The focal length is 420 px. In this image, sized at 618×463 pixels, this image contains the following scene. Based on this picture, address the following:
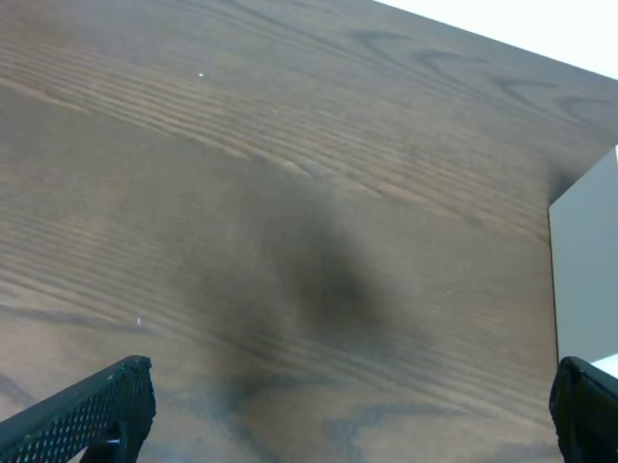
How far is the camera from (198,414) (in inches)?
11.45

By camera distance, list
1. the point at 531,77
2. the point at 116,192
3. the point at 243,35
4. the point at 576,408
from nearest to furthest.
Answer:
the point at 576,408, the point at 116,192, the point at 243,35, the point at 531,77

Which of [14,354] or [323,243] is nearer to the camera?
[14,354]

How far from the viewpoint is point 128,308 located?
0.322 metres

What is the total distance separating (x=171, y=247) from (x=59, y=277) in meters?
0.081

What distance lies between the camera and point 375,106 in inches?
18.71

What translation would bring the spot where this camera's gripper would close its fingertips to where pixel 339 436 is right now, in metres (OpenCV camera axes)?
(0.014, 0.112, 0.199)

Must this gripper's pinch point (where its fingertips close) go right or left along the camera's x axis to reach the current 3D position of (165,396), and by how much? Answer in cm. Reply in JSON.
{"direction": "left", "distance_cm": 10.6}

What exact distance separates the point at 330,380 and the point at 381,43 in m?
0.432

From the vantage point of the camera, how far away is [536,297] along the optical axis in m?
0.373

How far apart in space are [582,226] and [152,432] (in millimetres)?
384

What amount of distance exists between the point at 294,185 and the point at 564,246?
0.266 metres

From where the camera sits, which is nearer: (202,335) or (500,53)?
(202,335)

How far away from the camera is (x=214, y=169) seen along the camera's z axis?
399 millimetres

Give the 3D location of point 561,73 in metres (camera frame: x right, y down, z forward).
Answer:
(0.365, -0.229, 0.570)

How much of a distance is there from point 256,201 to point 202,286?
9.3cm

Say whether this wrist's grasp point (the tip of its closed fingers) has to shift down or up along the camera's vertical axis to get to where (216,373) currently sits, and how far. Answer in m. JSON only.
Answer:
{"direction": "down", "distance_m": 0.068}

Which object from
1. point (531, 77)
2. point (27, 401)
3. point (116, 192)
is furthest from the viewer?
point (531, 77)

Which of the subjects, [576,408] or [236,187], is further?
[236,187]

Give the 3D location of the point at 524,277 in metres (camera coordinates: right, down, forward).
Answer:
(0.207, 0.044, 0.383)

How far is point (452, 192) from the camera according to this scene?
425mm

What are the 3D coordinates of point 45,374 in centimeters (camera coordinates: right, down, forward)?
(-17.5, 9.6, 29.3)

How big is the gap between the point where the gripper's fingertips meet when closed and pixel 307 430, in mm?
225

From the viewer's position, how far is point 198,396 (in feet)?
0.975

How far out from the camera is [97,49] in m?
0.460

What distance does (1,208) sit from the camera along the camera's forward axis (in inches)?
13.79

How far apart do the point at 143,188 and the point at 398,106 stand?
290mm
